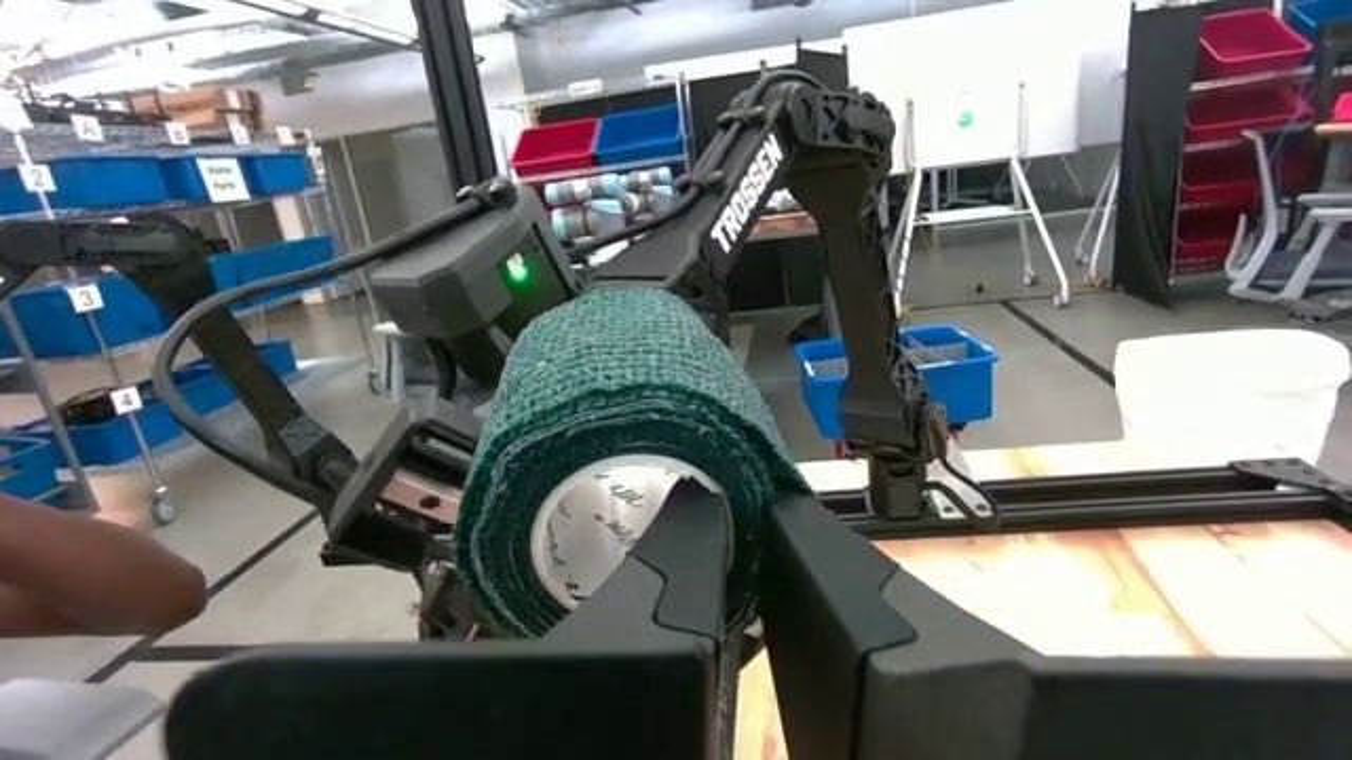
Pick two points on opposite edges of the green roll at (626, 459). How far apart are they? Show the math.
Actual size ≈ 4.5 cm
Endpoints: (473, 468), (787, 451)
Size in pixels = √((787 - 473)² + (468 - 451)²) = 314 px
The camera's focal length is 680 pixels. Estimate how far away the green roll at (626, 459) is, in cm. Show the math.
Depth = focal length × actual size / size in pixels = 680 × 4.5 / 314 = 9.7 cm
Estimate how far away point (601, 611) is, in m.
0.063
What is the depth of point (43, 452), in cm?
270.4
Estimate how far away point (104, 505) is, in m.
2.993
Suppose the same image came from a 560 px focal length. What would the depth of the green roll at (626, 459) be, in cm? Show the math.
Depth = focal length × actual size / size in pixels = 560 × 4.5 / 314 = 8.0 cm
